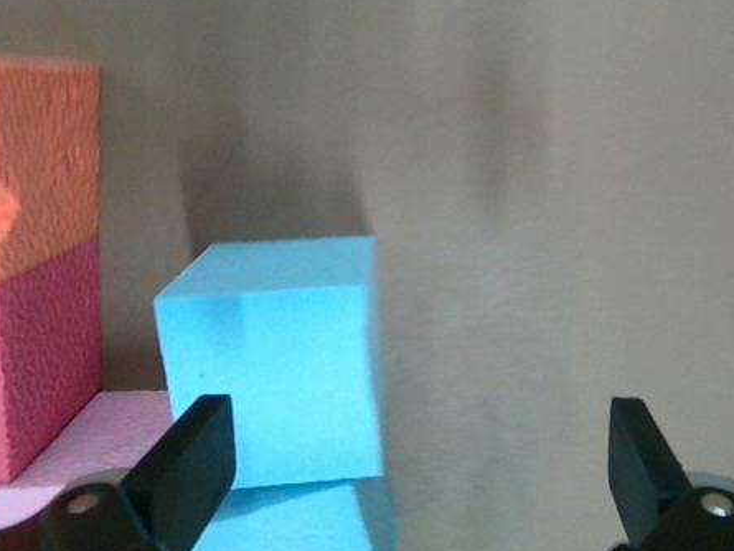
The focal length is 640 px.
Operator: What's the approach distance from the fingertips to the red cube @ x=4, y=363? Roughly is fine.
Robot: 11 mm
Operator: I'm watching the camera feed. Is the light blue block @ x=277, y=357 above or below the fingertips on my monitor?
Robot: above
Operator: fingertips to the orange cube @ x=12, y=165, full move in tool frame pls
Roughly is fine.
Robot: left: 113 mm / up: 70 mm / forward: 15 mm
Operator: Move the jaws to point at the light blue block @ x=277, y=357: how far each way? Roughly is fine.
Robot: left: 36 mm / up: 22 mm
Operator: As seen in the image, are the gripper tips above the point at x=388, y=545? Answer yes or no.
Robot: yes
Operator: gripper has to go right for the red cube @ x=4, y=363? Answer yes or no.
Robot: no
